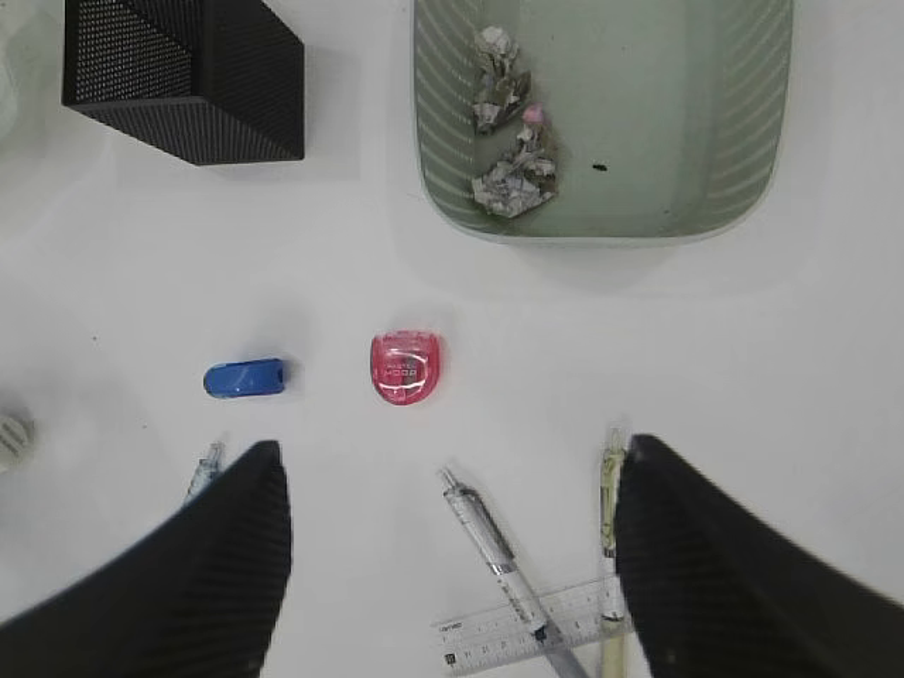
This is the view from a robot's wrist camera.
the basket near x=745, y=141 z-depth = 32.4 centimetres
the basket near x=745, y=141 lateral offset from the fingertips = right by 14.2 centimetres
Wrist-cam up/down from the gripper axis toward the basket near x=745, y=141 = up
